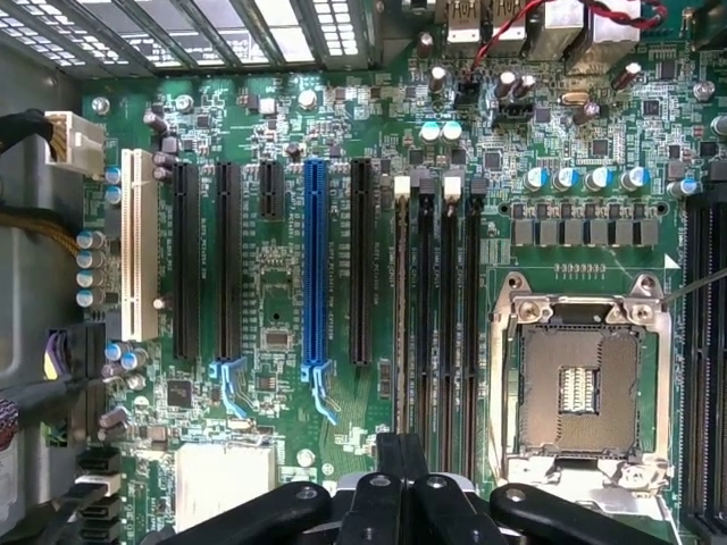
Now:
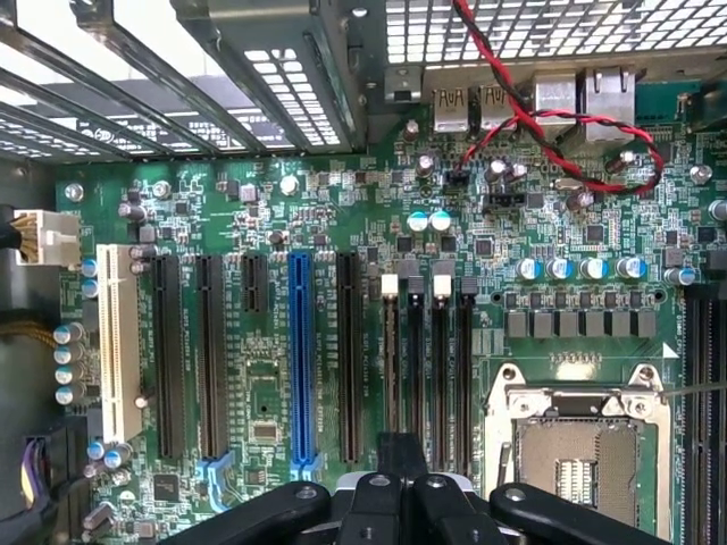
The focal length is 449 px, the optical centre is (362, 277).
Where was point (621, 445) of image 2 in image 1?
[623, 353]
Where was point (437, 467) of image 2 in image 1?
[444, 372]
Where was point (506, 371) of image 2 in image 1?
[512, 280]
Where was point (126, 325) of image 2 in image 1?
[147, 227]
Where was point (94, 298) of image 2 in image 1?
[117, 204]
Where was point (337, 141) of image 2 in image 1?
[356, 50]
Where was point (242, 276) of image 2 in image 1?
[259, 184]
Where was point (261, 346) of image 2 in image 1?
[276, 255]
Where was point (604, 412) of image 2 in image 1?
[607, 320]
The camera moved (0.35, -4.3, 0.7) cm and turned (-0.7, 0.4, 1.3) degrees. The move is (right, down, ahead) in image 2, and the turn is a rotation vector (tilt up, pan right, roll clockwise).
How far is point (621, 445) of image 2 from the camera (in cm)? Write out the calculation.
In image 1: (623, 353)
Lens distortion: small
Without the rotation = (623, 353) rotated by (0.7, -0.4, -1.3) degrees = (620, 341)
Parallax in y = 341 - 445 = -104 px
Pixels from centre = 341 - 277 = 64 px
Depth = (focal length * move down - pixels from centre * move ahead) / parallax = (449 * (-4.3) - 64 * 0.7) / (-104) = (-1930.7 - 44.8) / (-104) = -1975.5 / (-104) = 19.0 cm
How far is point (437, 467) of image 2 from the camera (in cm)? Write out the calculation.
In image 1: (444, 372)
Lens distortion: small
Without the rotation = (444, 372) rotated by (0.7, -0.4, -1.3) degrees = (443, 364)
Parallax in y = 364 - 467 = -103 px
Pixels from centre = 364 - 277 = 87 px
Depth = (focal length * move down - pixels from centre * move ahead) / parallax = (449 * (-4.3) - 87 * 0.7) / (-103) = (-1930.7 - 60.9) / (-103) = -1991.6 / (-103) = 19.3 cm
